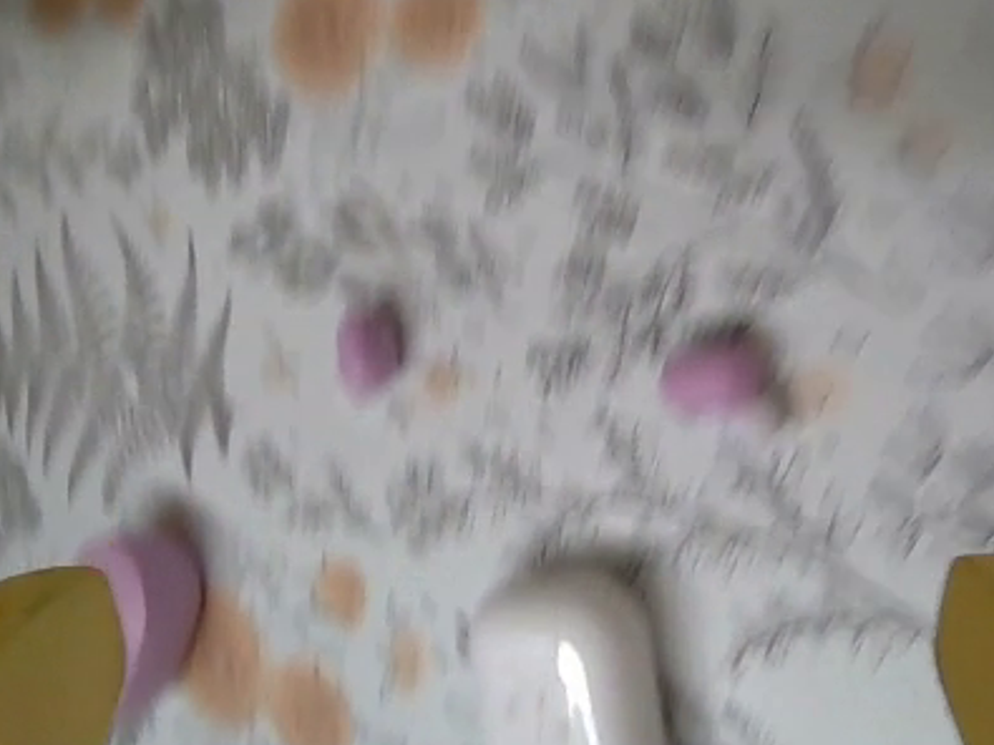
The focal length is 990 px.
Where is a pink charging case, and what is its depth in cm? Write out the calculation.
Pixel: (157, 597)
Opposite edges: (134, 532), (168, 682)
Span in the image = sqrt((168 - 134)^2 + (682 - 532)^2) = 154 px
Real span: about 4.7 cm
Distance = focal length * real span / span in the image = 990 * 4.7 / 154 = 30.2 cm
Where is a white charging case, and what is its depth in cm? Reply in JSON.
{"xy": [575, 713], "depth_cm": 21.2}
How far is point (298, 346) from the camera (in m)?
0.288
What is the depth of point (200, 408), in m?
0.311
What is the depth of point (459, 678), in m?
0.249
